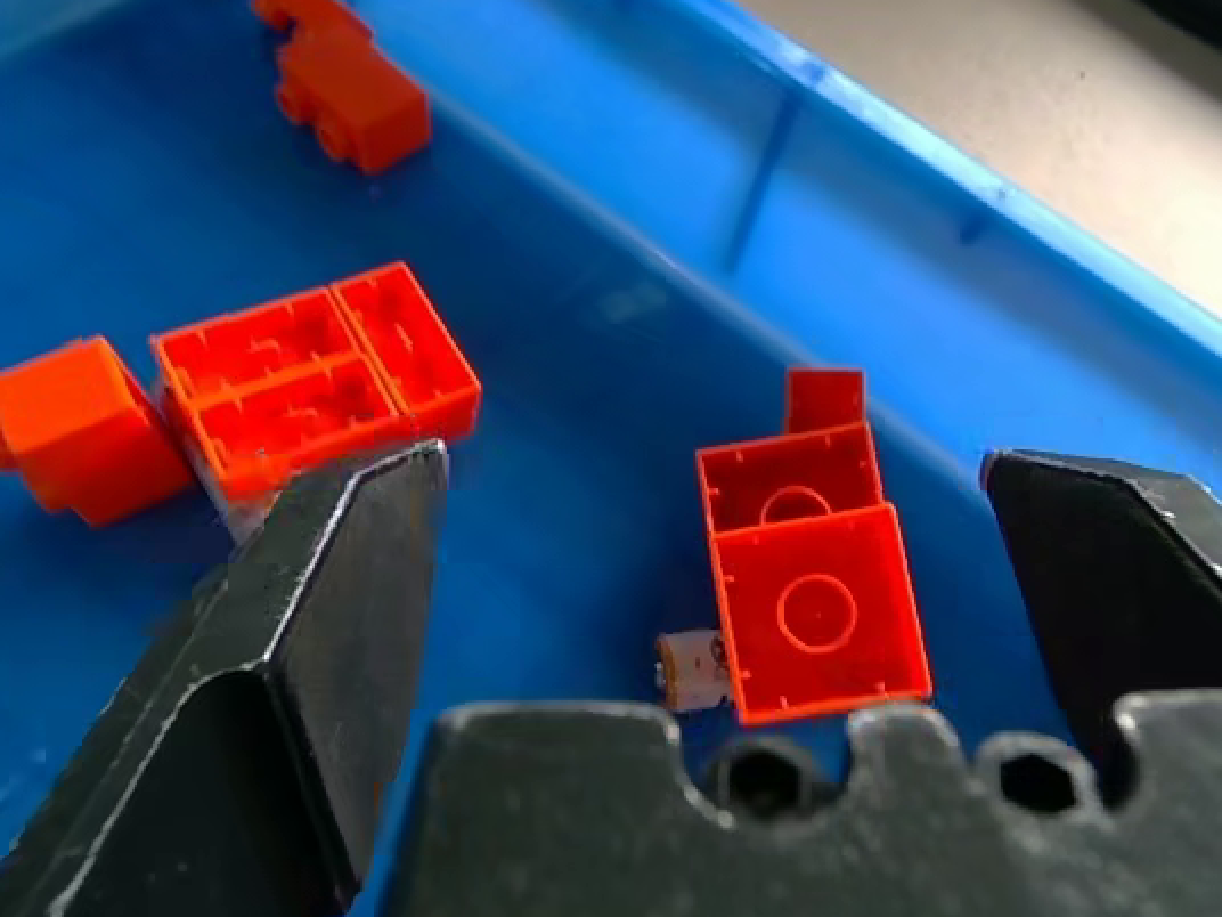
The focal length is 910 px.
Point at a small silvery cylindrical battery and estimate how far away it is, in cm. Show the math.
Location: (694, 676)
Edges: (686, 633), (698, 708)
Size in pixels = sqrt((698 - 686)**2 + (708 - 633)**2) = 76 px
Actual size ~ 1.3 cm
Distance from the camera = focal length * actual size / size in pixels = 910 * 1.3 / 76 = 15.6 cm
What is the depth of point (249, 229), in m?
0.21
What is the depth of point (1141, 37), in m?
0.29
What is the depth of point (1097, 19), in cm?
29.3
